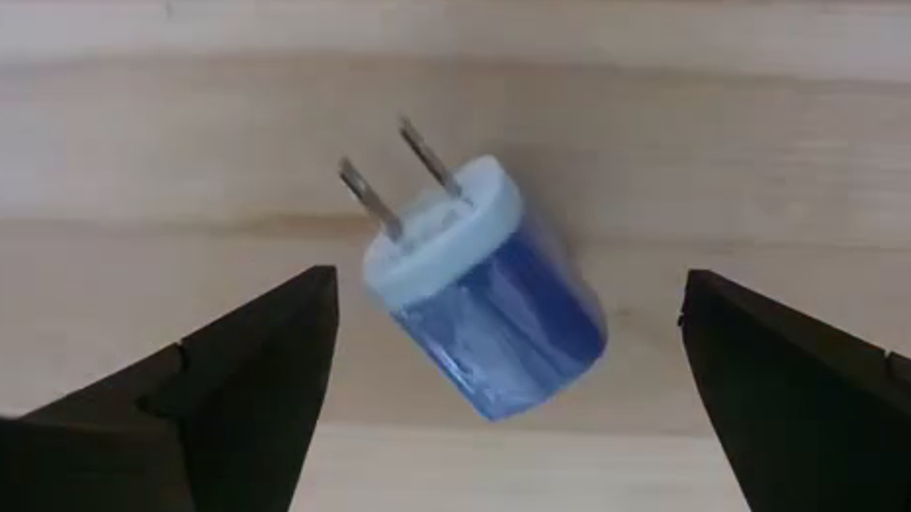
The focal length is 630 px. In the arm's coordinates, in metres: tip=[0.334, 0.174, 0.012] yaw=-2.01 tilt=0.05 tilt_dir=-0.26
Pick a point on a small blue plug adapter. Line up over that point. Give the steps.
Small blue plug adapter: at (479, 296)
Spot straight below the gripper: (506, 294)
Error right in the image ≈ -0.005 m
Error up in the image ≈ 0.006 m
Image right, in the arm's axes = (cos(yaw), sin(yaw)) = (cos(-2.01), sin(-2.01)) = (-0.425, -0.905)
Image up, in the arm's axes = (-sin(yaw), cos(yaw)) = (0.905, -0.425)
Move = error right × image right + error up × image up = -0.005 × (-0.425, -0.905) + 0.006 × (0.905, -0.425) = (0.008, 0.002) m
New position = tip + move = (0.334, 0.174) + (0.008, 0.002) = (0.342, 0.176) m
Length of the move = √(0.008² + 0.002²) = 0.008 m
Already lined up (within 0.02 m)? 0.008 < 0.02, so yes
